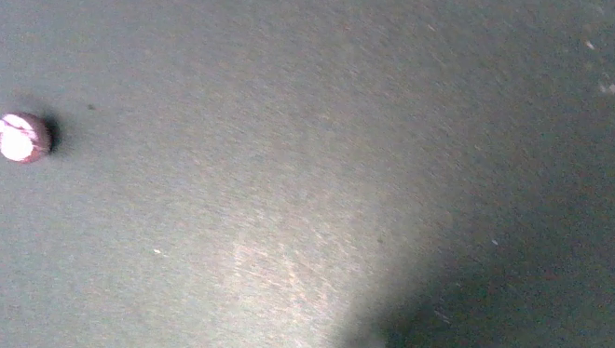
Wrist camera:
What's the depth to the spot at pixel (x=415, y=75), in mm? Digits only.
97
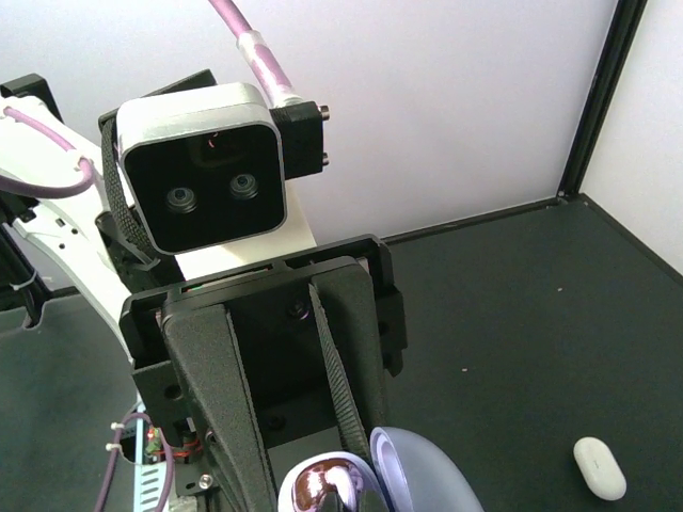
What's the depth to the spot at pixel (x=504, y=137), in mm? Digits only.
839
